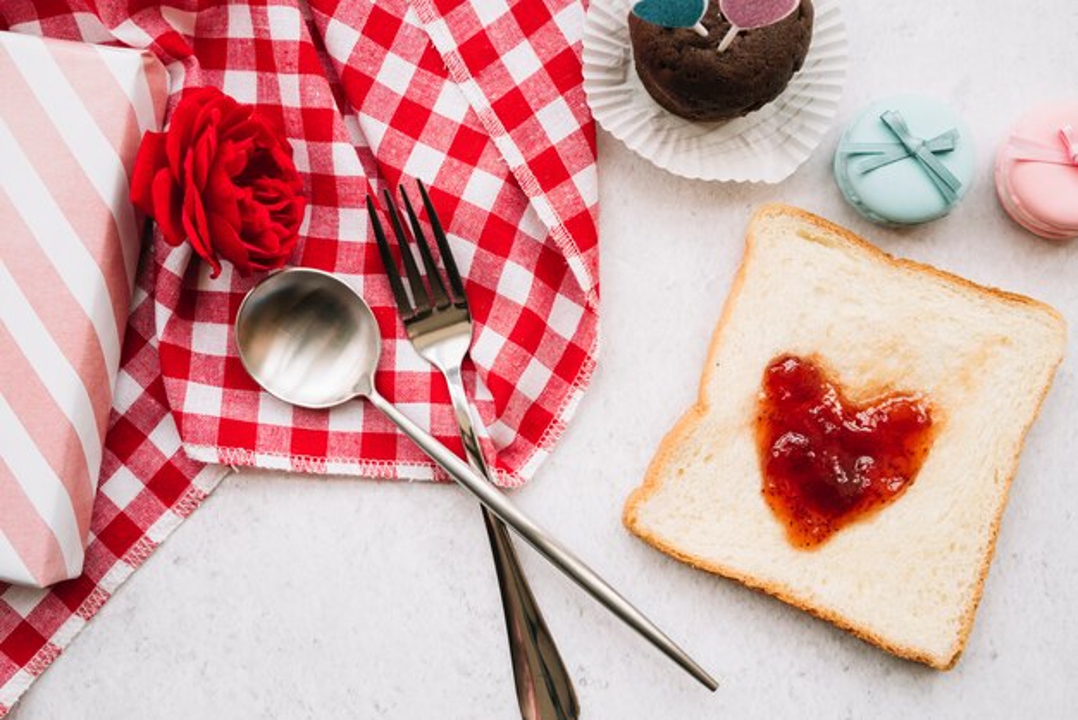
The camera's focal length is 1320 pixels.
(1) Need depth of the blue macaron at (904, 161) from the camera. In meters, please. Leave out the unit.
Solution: 0.426
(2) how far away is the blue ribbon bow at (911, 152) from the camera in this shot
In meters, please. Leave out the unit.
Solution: 0.425
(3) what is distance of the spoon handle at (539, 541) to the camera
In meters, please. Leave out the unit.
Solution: 0.416
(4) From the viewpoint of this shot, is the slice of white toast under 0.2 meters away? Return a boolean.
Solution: false
